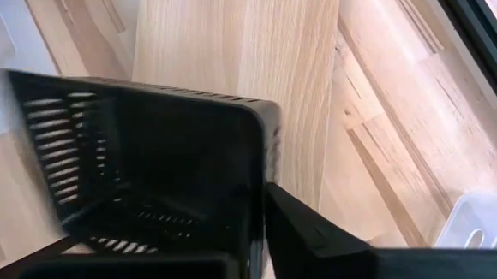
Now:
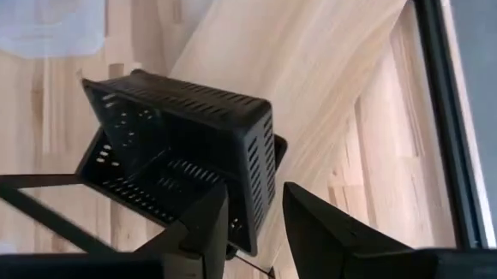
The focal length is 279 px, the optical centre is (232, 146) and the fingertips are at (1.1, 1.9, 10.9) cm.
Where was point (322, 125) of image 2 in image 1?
[310, 68]
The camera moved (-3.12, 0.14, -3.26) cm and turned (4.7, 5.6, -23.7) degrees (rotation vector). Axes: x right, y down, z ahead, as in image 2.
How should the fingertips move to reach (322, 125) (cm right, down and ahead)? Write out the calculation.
Same point in image 1: (310, 68)
Lens distortion: small
Without the rotation = (310, 68) rotated by (-4.7, -5.6, 23.7) degrees = (300, 124)
Shift in x = 300 - 322 = -22 px
Pixels from centre = 300 - 232 = 68 px
Depth = (focal length * move right - pixels from centre * move ahead) / shift = (279 * (-3.12) - 68 * (-3.26)) / (-22) = (-870.48 - (-221.68)) / (-22) = -648.8 / (-22) = 29.5 cm
Right of the camera = (x - centre x) * depth / focal length = (322 - 232) * 29.5 / 279 = 9.5 cm
Down from the camera = (y - centre y) * depth / focal length = (125 - 146) * 29.5 / 279 = -2.2 cm
From the fingertips = (right, down, depth) - fingertips = (9.5, -2.2, 29.5) - (1.1, 1.9, 10.9) = (8.4, -4.1, 18.6) cm
Would the fingertips close on that exact spot? no
